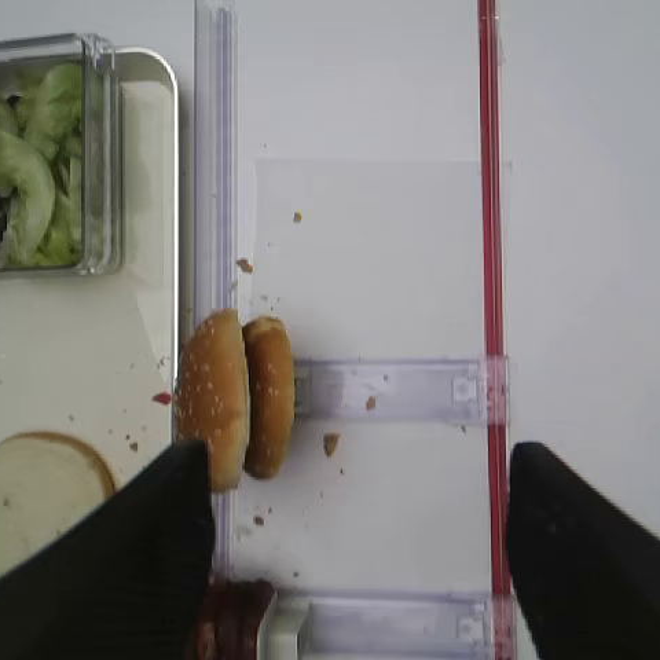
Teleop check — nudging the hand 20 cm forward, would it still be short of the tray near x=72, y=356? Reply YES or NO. YES
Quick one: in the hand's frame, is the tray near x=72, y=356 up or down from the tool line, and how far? 10.9 cm down
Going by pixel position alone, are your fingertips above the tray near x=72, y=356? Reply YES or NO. NO
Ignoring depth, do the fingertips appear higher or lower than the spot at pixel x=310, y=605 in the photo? higher
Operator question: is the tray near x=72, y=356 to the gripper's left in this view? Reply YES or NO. YES
